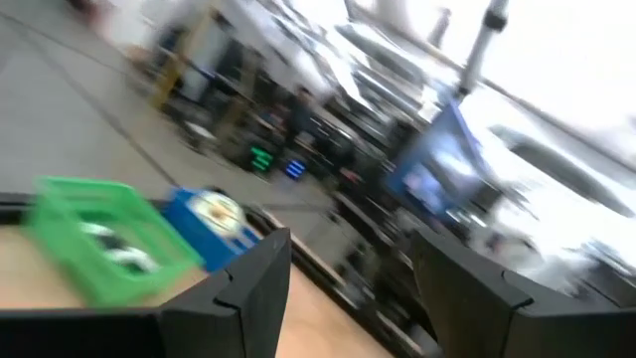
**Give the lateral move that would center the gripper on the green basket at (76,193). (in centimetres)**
28.7 cm left

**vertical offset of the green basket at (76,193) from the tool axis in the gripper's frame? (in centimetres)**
7.9 cm down

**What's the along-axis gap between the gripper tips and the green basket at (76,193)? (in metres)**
Approx. 0.236 m

